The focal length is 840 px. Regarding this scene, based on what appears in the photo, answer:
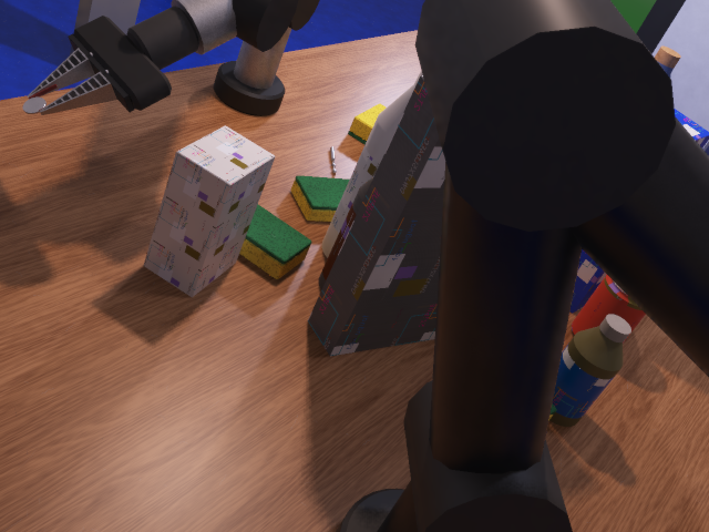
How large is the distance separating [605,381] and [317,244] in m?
0.38

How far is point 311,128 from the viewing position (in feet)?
4.14

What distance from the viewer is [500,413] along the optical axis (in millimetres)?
526

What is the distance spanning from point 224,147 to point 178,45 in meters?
0.11

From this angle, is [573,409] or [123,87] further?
[573,409]

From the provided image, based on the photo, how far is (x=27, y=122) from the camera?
1011 mm

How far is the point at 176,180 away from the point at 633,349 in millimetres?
653

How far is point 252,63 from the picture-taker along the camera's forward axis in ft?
3.92

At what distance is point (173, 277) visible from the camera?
88.1 centimetres

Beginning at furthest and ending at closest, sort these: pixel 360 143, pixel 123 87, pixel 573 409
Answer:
pixel 360 143 > pixel 573 409 > pixel 123 87

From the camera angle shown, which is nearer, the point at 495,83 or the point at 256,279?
the point at 495,83

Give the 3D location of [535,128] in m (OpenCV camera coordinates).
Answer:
(0.082, -0.062, 0.379)

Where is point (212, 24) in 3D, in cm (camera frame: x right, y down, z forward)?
(-14.2, -24.0, 83.7)

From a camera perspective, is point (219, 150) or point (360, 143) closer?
point (219, 150)

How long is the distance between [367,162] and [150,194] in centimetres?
26.2

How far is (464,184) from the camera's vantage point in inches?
15.58

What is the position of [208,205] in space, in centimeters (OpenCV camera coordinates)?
(-14.2, -5.9, 81.9)

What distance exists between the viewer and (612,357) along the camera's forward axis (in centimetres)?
89.1

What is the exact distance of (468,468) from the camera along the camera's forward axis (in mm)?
566

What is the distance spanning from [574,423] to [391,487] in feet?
0.89

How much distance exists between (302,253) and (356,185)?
100 mm

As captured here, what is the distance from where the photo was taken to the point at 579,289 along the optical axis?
43.96 inches

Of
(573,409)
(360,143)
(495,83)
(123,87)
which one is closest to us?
(495,83)
